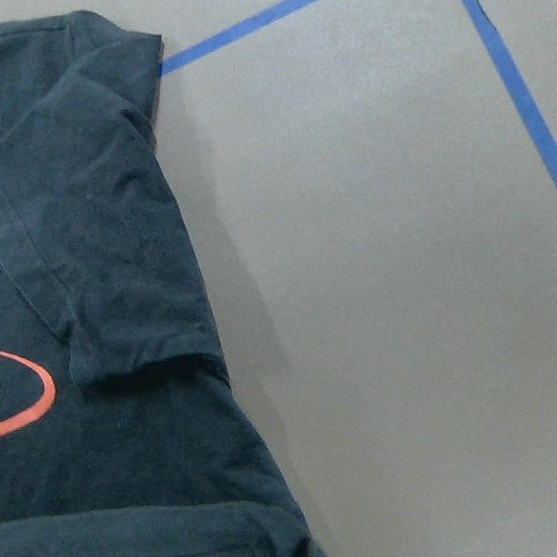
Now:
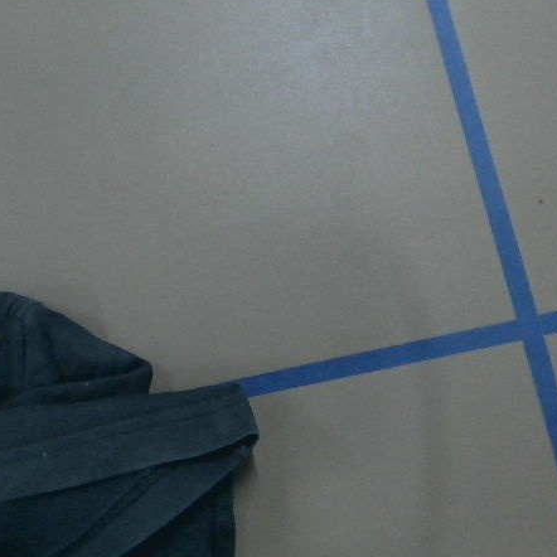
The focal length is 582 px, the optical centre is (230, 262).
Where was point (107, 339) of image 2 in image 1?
[131, 30]
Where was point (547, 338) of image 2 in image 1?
out of view
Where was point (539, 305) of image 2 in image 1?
out of view
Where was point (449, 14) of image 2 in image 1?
out of view
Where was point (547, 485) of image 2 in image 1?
[467, 38]
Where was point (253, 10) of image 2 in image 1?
out of view
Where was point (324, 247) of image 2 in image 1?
out of view
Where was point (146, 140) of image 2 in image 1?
out of view
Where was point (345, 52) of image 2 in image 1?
out of view
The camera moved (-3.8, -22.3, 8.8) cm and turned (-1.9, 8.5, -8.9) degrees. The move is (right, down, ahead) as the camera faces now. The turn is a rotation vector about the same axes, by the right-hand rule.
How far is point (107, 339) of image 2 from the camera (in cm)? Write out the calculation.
Same point in image 1: (131, 30)
Lens distortion: small
Corrected for the turn = (131, 30) rotated by (1.9, -8.5, 8.9) degrees = (79, -21)
Disparity in y = -21 - 339 = -360 px
Pixels from centre = -21 - 262 = -283 px
Depth = (focal length * move down - pixels from centre * move ahead) / disparity = (582 * (-22.3) - (-283) * 8.8) / (-360) = (-12978.6 - (-2490.4)) / (-360) = -10488.2 / (-360) = 29.1 cm
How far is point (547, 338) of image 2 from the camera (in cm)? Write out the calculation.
Same point in image 1: out of view, so can't triangulate
Estimated depth ≈ 27.1 cm
